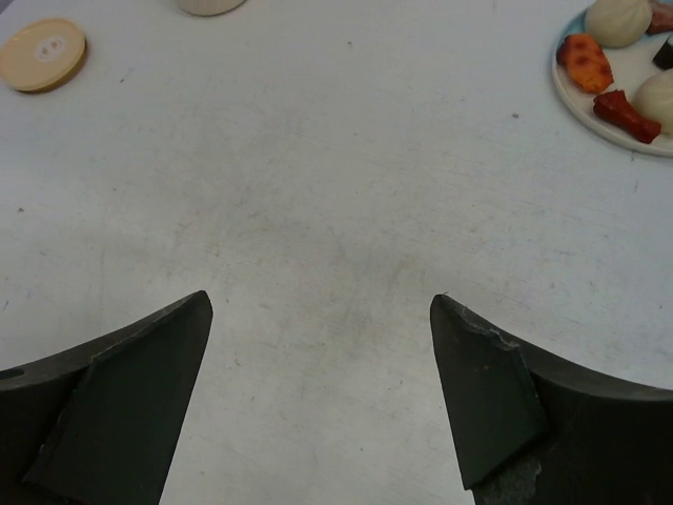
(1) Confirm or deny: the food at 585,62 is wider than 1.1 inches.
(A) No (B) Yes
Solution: (B) Yes
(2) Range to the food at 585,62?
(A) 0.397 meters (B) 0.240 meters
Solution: (A) 0.397 meters
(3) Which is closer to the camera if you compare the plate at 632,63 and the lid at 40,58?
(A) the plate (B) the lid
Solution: (A) the plate
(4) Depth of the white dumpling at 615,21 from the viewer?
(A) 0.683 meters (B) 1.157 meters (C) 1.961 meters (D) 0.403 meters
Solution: (D) 0.403 meters
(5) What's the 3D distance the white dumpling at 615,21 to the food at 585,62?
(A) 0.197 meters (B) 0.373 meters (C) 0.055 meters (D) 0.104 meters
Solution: (C) 0.055 meters
